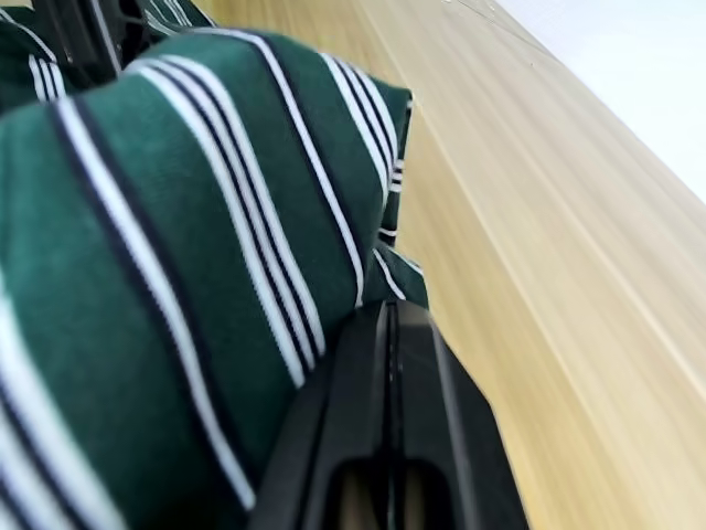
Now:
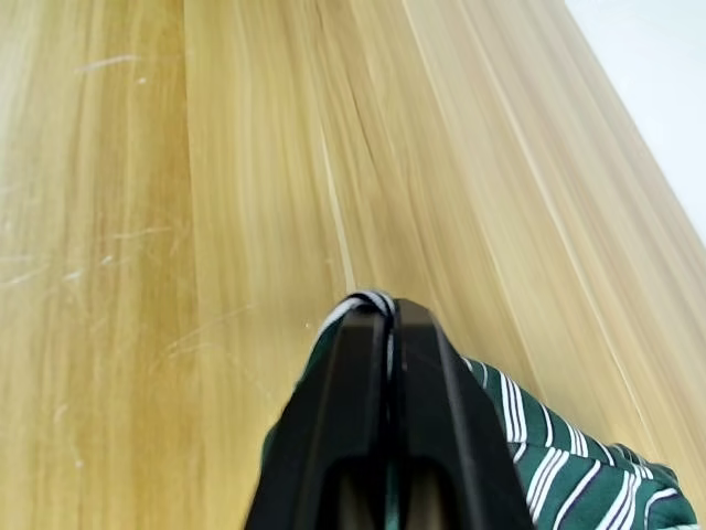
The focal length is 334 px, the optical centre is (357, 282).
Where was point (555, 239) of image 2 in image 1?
out of view
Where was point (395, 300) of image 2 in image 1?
on the gripper
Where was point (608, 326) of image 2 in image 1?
out of view
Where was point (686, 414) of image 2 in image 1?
out of view
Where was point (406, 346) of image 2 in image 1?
on the gripper
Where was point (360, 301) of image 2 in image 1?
on the gripper
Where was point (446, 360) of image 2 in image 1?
on the gripper
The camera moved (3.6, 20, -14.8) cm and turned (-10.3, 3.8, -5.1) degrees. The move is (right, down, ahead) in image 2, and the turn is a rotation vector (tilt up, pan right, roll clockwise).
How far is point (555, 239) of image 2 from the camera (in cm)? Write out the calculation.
In image 1: out of view, so can't triangulate
Depth by eye ≈ 37.8 cm
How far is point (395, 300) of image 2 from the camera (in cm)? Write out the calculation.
In image 1: it moves with the camera, so can't triangulate
Depth by eye ≈ 8.8 cm
